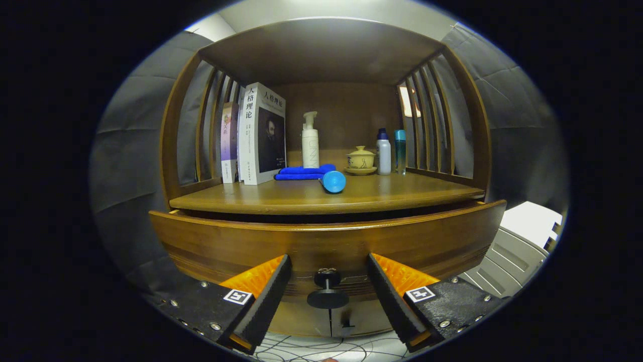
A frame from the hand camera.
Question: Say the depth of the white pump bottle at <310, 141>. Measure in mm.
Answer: 405 mm from the camera.

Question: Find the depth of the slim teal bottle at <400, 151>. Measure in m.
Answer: About 0.43 m.

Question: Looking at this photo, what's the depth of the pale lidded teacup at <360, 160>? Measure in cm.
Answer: 40 cm or so.

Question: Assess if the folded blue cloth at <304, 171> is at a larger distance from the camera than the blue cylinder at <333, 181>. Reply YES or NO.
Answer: YES

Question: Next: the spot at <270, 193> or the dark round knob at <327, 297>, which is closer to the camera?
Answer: The dark round knob at <327, 297> is nearer the lens.

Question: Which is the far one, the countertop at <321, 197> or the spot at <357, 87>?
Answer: The spot at <357, 87>, by depth.

